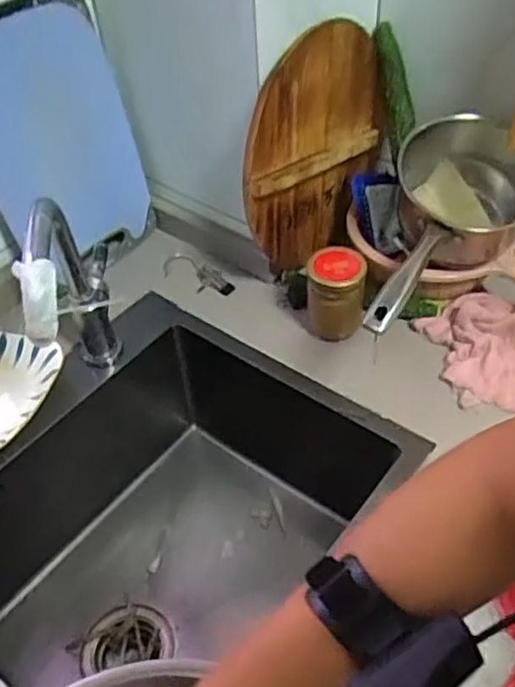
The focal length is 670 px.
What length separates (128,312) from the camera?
35.82 inches

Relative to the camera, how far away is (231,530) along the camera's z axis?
0.942 m

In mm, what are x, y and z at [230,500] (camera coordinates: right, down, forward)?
(-39, 225, 953)

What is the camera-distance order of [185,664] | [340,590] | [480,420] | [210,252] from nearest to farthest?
[340,590], [185,664], [480,420], [210,252]

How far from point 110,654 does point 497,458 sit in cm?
63.8

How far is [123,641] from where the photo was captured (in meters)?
0.824

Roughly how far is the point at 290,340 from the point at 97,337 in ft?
0.786

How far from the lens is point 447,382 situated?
2.586ft

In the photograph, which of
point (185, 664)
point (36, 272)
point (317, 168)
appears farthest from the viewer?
point (317, 168)

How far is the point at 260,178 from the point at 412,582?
1.763 ft

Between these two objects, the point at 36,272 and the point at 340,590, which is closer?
the point at 340,590

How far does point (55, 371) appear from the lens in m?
0.806

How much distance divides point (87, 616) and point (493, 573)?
0.655 meters

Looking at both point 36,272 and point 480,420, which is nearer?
point 36,272

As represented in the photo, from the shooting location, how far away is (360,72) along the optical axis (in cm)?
86.2

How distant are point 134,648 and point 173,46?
0.746 meters

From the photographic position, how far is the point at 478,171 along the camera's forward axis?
2.828 feet

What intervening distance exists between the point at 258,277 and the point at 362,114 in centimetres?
26.3

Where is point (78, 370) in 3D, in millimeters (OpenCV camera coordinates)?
(-220, 34, 833)

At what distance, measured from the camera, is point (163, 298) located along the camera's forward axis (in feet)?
3.052

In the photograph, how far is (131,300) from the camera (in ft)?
3.091

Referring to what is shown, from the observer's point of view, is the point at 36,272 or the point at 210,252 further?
the point at 210,252

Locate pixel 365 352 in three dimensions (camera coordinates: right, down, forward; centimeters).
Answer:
(13.2, 1.1, 80.8)
